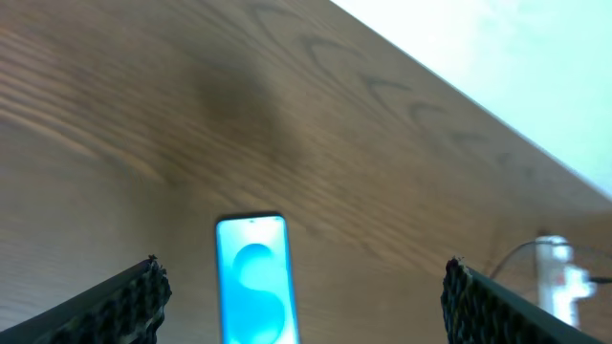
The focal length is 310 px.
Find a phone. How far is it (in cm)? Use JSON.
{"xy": [258, 307], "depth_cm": 30.7}
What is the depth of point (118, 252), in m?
0.269
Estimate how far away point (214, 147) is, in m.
0.333
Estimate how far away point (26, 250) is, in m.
0.241
